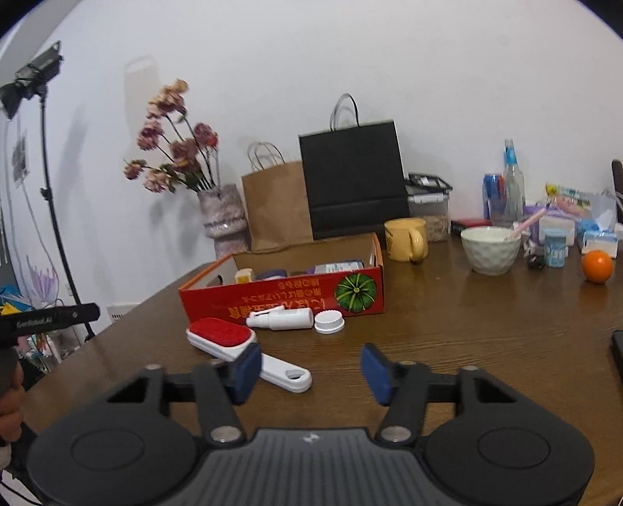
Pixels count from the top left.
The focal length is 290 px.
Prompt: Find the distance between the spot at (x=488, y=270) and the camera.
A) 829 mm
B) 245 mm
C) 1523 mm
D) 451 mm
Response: D) 451 mm

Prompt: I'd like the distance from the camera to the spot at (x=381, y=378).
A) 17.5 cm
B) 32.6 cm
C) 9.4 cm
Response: C) 9.4 cm

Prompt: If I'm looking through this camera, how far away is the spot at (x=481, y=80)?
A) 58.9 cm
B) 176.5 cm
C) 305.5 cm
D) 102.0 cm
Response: A) 58.9 cm

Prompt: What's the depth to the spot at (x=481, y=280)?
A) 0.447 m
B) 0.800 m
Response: A) 0.447 m

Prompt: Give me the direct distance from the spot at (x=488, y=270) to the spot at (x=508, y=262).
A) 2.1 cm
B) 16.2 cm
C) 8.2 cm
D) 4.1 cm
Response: D) 4.1 cm

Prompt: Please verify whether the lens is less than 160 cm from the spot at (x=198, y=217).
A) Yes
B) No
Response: A) Yes

